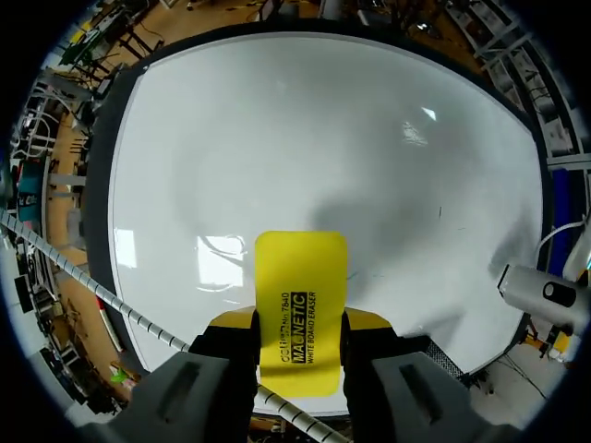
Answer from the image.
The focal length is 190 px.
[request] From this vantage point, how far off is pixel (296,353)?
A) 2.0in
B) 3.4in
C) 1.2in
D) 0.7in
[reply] B)
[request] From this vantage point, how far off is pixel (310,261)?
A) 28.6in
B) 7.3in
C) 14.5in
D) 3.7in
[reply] D)
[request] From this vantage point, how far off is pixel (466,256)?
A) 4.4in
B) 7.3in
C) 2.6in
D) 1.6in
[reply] B)
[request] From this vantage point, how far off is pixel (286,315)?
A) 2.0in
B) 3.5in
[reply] B)
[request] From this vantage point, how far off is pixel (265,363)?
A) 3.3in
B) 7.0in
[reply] A)
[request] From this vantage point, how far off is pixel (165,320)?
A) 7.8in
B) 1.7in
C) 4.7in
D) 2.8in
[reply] A)
